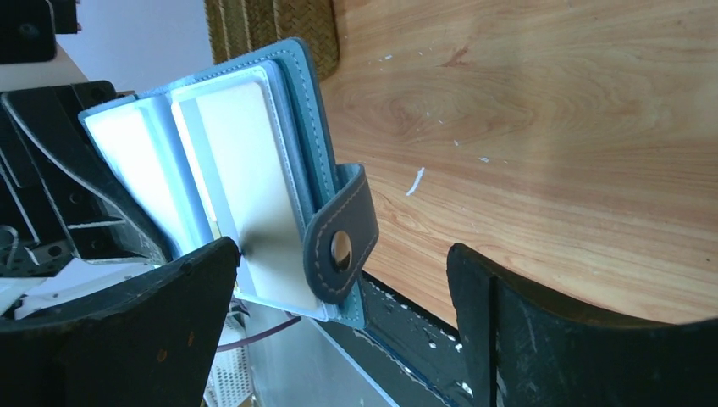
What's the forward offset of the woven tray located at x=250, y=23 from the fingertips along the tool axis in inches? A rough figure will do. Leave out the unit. 13
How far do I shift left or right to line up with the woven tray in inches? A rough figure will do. 5 to the left
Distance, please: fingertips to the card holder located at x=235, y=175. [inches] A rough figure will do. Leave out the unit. 2
